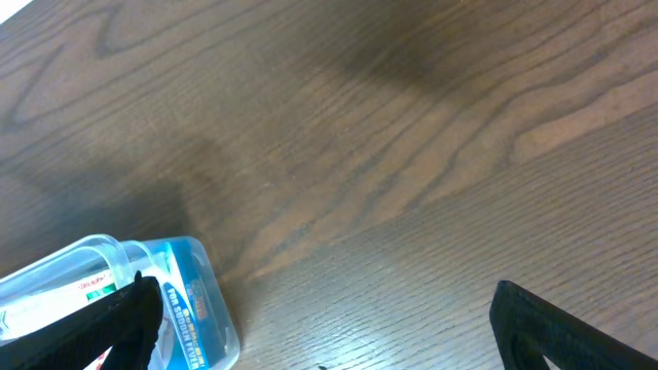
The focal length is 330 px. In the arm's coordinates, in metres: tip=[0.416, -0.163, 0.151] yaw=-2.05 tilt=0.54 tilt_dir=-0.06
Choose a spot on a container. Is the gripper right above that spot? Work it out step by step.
Container: at (51, 288)
Going straight down, the gripper lands at: (377, 243)
Offset right in the image ≈ -0.209 m
Offset up in the image ≈ -0.029 m
Image right, in the arm's axes = (cos(yaw), sin(yaw)) = (cos(-2.05), sin(-2.05)) = (-0.461, -0.887)
Image up, in the arm's axes = (-sin(yaw), cos(yaw)) = (0.887, -0.461)
Move = offset right × image right + offset up × image up = -0.209 × (-0.461, -0.887) + (-0.029) × (0.887, -0.461) = (0.071, 0.199) m
New position = tip + move = (0.416, -0.163) + (0.071, 0.199) = (0.487, 0.036) m
Length of the move = √(0.071² + 0.199²) = 0.211 m
Lined up (within 0.02 m)? 0.211 ≥ 0.02, so no
